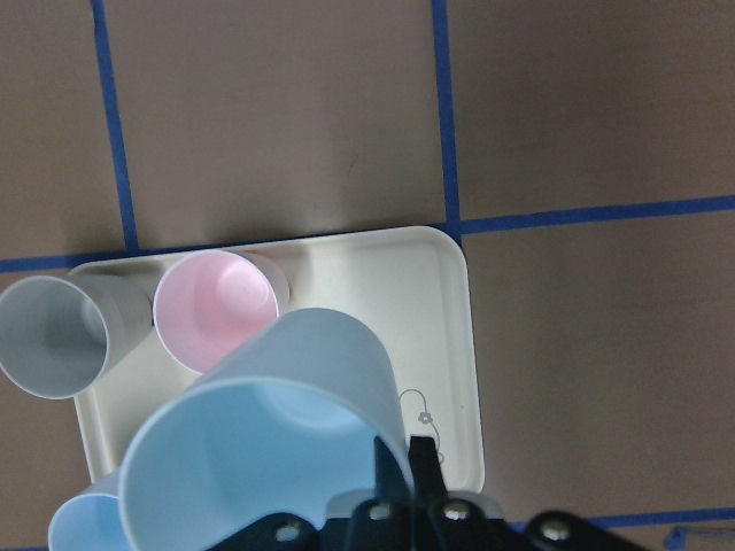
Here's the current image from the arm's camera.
Roughly how far is the spot at pixel (416, 249) from the spot at pixel (456, 433) in the actual scene? Answer in mm.
145mm.

Guess how far the spot at pixel (717, 68) is from the lens. Answer in mm.
362mm.

distance from the spot at pixel (70, 335) to the spot at pixel (425, 51)? Answer in mm.
323mm.

Depth estimate for the spot at pixel (257, 229), please. Answer in mm.
393mm.

